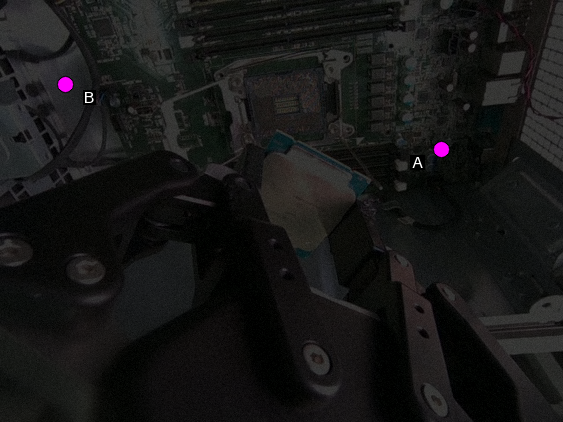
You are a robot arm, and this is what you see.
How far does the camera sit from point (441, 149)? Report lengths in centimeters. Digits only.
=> 29.3
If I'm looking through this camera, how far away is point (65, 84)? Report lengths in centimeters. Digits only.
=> 27.9
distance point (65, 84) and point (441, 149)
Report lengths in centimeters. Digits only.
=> 31.4
